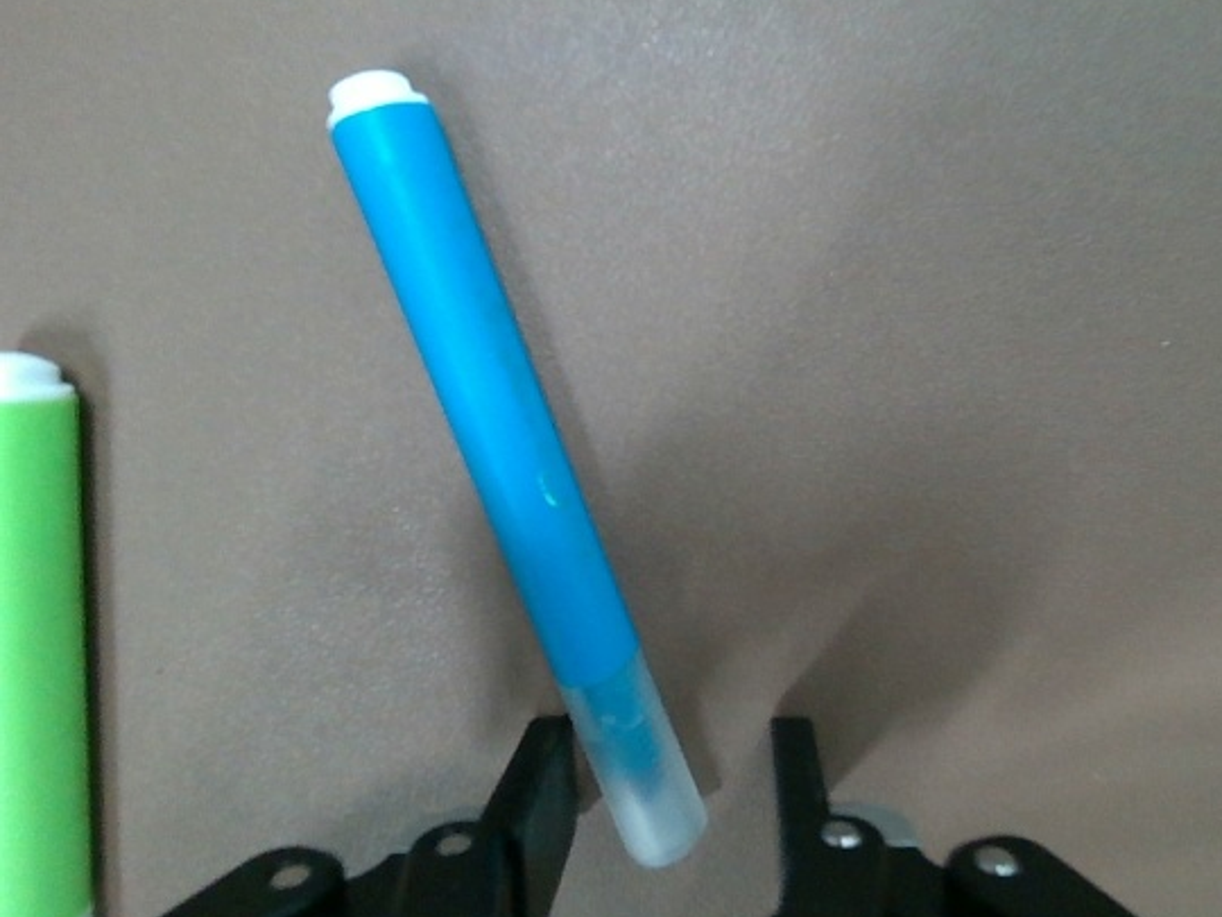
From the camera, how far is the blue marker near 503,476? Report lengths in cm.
13.0cm.
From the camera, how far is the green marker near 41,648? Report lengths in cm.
13.8cm.
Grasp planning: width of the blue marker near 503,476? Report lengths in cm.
1.5cm.
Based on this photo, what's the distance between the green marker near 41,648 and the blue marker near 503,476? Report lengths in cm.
8.1cm.
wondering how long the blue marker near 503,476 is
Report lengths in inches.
5.1in.
